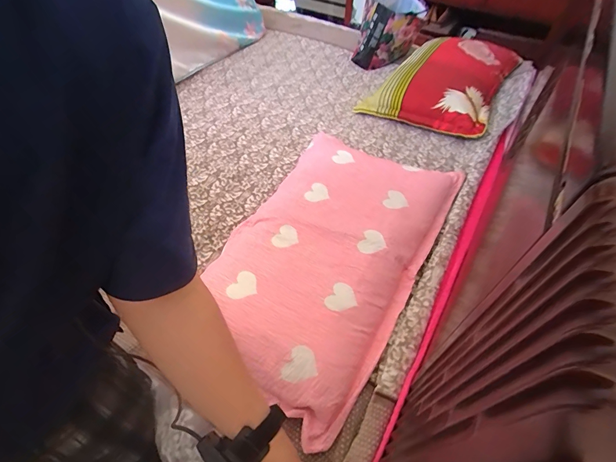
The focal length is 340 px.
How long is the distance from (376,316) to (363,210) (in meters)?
0.25

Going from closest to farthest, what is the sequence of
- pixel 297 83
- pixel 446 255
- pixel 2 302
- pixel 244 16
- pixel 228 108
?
pixel 2 302 < pixel 446 255 < pixel 228 108 < pixel 297 83 < pixel 244 16

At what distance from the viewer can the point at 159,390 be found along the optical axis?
2.111 feet

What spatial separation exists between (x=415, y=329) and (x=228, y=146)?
0.77 m

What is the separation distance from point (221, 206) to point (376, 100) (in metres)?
0.76

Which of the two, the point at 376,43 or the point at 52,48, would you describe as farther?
the point at 376,43

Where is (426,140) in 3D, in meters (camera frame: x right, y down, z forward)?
(0.395, -0.300, 1.129)

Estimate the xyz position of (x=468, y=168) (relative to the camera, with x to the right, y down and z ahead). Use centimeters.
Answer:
(45.4, -17.8, 95.8)

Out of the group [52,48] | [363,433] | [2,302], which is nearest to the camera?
[52,48]

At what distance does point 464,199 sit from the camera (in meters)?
0.87

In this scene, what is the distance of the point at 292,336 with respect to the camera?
61.2cm

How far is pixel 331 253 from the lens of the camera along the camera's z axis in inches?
29.00

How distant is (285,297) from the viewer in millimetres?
660

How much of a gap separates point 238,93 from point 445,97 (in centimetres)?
73.5

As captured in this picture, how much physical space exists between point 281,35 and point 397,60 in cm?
57.7

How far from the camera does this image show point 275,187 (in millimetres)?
970

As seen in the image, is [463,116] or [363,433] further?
[463,116]

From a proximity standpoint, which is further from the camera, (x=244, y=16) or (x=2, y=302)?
(x=244, y=16)

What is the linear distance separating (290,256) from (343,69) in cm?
102.0

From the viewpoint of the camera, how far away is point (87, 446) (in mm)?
477

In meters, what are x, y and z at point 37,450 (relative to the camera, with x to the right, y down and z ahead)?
(-0.330, 0.267, 0.413)

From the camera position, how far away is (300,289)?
26.54 inches

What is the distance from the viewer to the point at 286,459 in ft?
1.18
